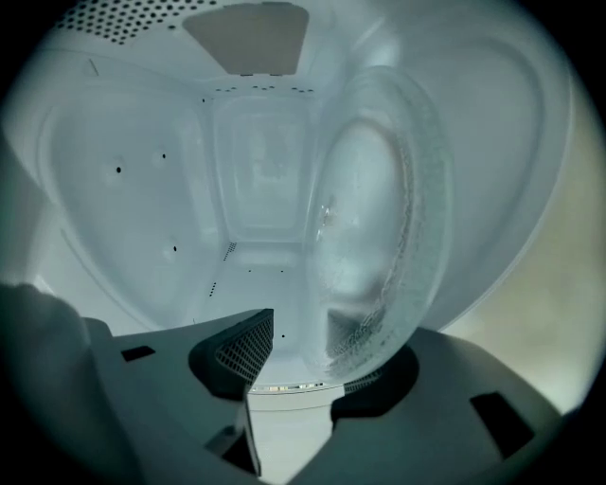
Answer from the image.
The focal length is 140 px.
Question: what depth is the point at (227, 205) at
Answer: 27.6 centimeters

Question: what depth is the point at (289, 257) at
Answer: 30.4 centimeters

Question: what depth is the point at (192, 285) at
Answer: 18.8 centimeters

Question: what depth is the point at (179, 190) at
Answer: 17.1 centimeters

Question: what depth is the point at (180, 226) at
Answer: 18.0 centimeters

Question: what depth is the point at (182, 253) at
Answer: 18.2 centimeters

